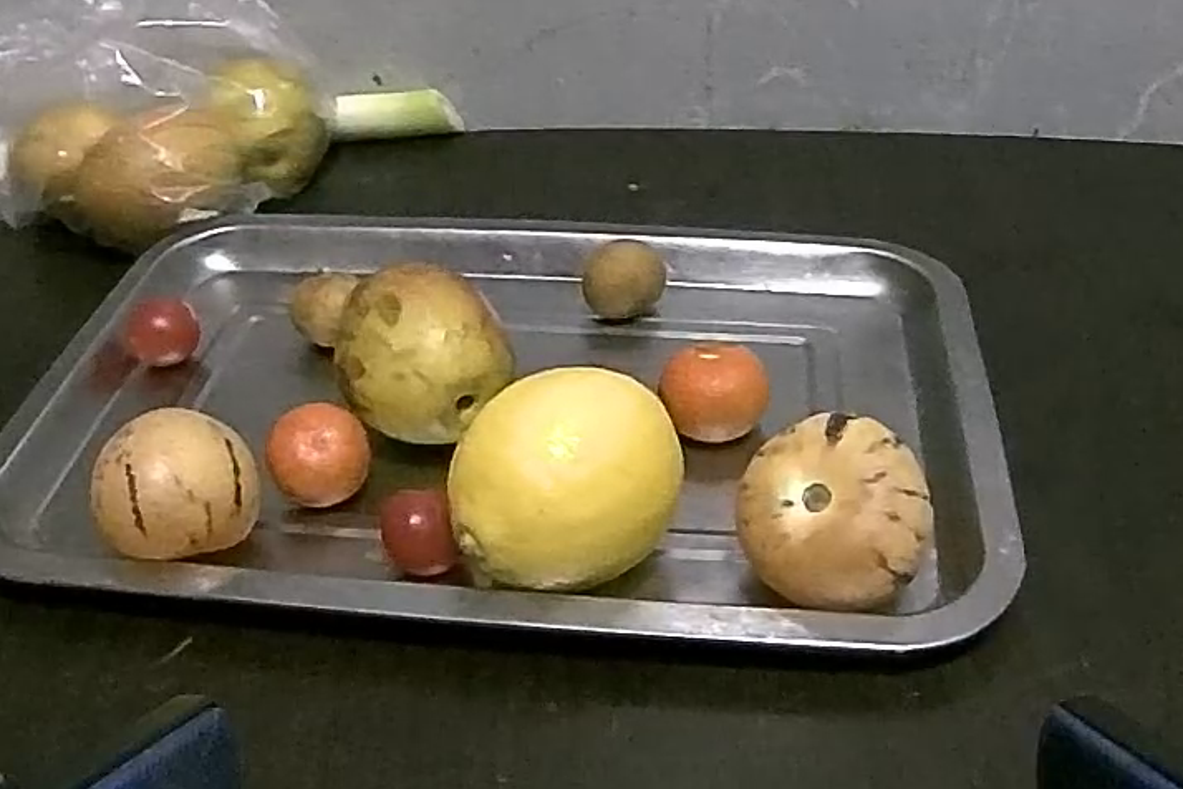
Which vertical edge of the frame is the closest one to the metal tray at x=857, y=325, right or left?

right

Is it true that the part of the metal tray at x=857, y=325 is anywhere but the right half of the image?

no

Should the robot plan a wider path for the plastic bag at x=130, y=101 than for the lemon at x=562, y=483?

yes

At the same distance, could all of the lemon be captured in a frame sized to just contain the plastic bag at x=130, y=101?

yes

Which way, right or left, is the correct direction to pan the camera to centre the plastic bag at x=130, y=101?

left

